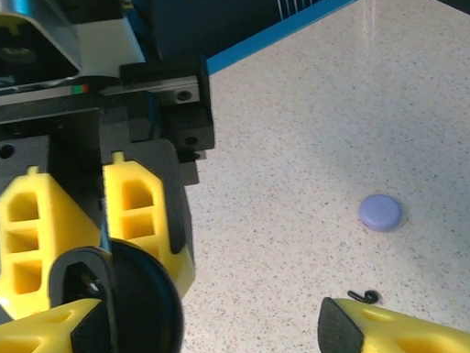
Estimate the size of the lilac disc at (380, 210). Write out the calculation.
Physical size ≈ 4.8 cm
Opposite edges: (376, 230), (385, 194)
Apparent size = √((385 - 376)² + (230 - 194)²) = 37 px
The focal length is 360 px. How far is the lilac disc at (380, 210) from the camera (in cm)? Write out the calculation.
Distance from the camera = focal length × physical size / apparent size = 360 × 4.8 / 37 = 46.7 cm
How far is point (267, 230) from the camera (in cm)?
49.6
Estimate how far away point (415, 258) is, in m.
0.41
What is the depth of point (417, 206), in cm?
44.9
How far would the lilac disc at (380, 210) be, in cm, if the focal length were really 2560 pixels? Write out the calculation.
Distance from the camera = focal length × physical size / apparent size = 2560 × 4.8 / 37 = 332.1 cm
